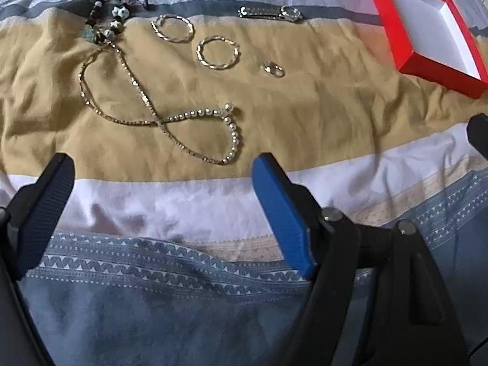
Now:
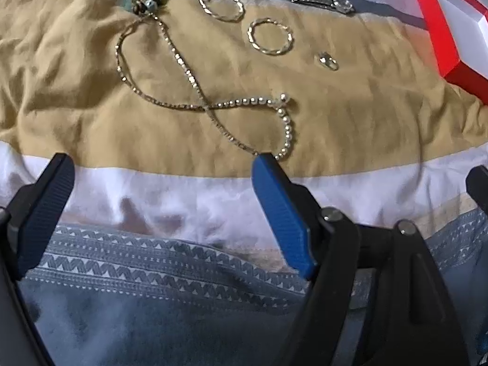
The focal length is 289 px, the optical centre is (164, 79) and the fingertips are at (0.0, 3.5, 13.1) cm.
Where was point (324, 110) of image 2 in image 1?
[269, 115]
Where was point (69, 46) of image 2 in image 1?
[39, 78]
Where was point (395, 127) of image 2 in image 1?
[345, 123]
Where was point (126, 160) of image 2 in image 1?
[93, 172]
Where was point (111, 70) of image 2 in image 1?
[76, 96]
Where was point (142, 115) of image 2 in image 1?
[105, 132]
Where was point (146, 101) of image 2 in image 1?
[107, 120]
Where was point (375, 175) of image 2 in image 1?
[327, 169]
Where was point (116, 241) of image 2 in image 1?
[88, 240]
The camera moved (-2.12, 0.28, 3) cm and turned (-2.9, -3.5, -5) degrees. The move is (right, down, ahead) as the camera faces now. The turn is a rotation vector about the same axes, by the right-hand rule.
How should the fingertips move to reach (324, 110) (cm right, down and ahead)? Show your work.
In image 1: (269, 115)
Lens distortion: too large to triangulate
Estimated depth ≈ 18.4 cm
Right of the camera ≈ 11.6 cm
Down from the camera ≈ 2.3 cm
From the fingertips = (right, down, depth) − fingertips = (11.6, 2.3, 18.4) − (0.0, 3.5, 13.1) = (11.6, -1.2, 5.3) cm
Between the fingers? no
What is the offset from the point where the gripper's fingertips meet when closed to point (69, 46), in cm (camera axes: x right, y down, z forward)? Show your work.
In image 1: (39, 78)
Lens distortion: small
Corrected for the turn = (39, 78) rotated by (2.9, 3.5, 5) degrees = (60, 54)
Parallax in x = 60 − 69 = -9 px, too small to triangulate
Estimated depth ≈ 21.5 cm
Right of the camera ≈ -7.4 cm
Down from the camera ≈ -2.5 cm
From the fingertips = (right, down, depth) − fingertips = (-7.4, -2.5, 21.5) − (0.0, 3.5, 13.1) = (-7.4, -6.0, 8.4) cm
Between the fingers? no
